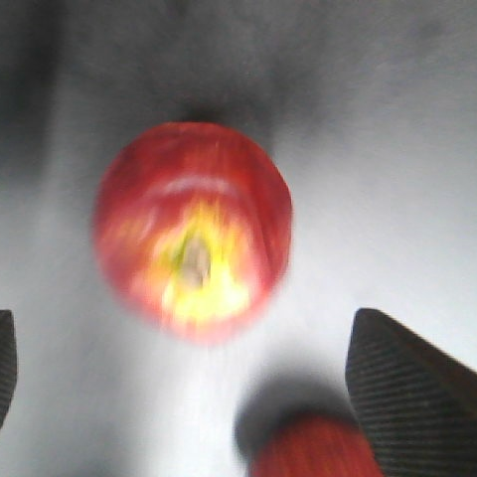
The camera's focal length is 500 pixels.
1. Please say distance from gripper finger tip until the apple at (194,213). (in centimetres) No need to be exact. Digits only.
4
